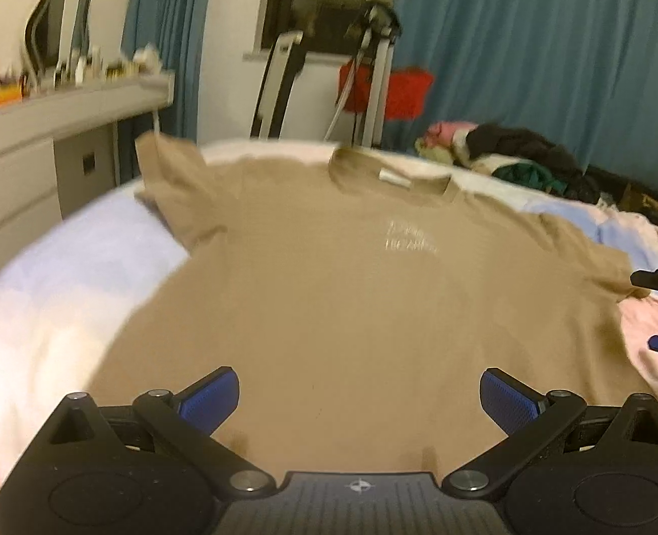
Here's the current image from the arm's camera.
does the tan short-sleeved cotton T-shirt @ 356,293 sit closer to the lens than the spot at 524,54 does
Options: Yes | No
Yes
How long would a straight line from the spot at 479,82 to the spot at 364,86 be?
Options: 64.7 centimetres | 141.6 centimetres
64.7 centimetres
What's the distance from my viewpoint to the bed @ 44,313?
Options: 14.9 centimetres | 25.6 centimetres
25.6 centimetres
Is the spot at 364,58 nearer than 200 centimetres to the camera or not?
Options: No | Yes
Yes
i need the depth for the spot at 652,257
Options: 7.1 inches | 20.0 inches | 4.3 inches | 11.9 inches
20.0 inches
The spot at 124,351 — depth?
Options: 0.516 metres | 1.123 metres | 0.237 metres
0.237 metres
